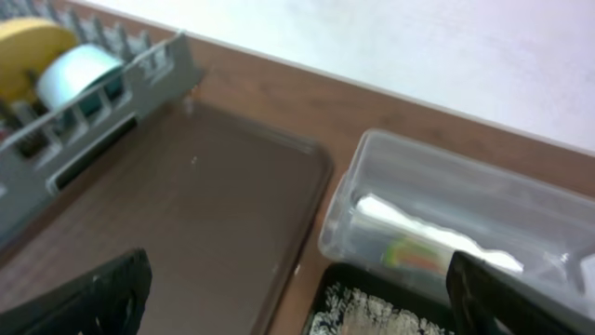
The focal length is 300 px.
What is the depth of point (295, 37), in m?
0.602
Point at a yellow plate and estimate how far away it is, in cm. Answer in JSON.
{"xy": [35, 40], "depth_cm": 34.6}
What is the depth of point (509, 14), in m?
0.455
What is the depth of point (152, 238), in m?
0.358
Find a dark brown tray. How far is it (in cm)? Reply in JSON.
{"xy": [201, 191], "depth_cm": 40.9}
